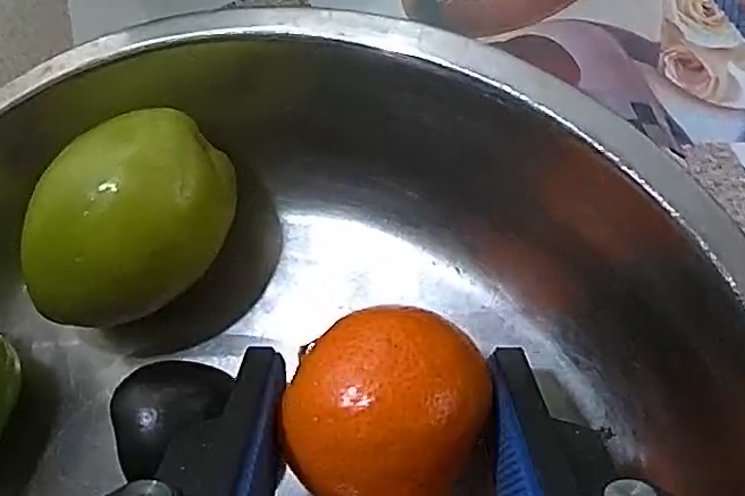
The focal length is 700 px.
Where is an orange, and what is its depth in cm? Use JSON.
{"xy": [390, 400], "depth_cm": 9.6}
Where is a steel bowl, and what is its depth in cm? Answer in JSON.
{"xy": [409, 164], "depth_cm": 13.6}
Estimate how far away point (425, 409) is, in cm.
9.6
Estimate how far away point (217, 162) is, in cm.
13.5
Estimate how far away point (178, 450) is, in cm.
8.9
